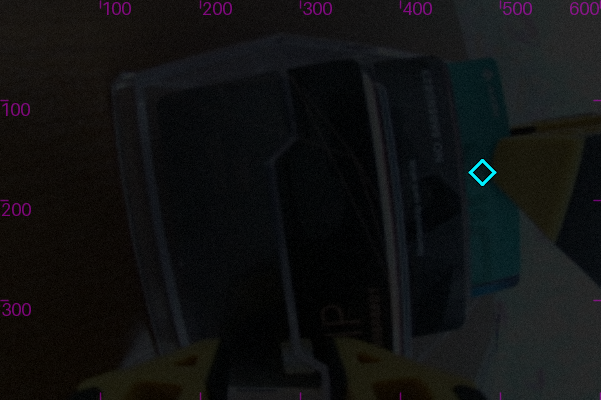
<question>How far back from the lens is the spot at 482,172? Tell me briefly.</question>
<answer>Estimated at 5.0 inches.</answer>
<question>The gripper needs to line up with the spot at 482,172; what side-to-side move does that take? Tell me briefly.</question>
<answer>Roughly 2.8 inches right.</answer>
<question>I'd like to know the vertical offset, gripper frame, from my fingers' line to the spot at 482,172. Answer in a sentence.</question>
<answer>Shift 0.8 inches up to line up.</answer>
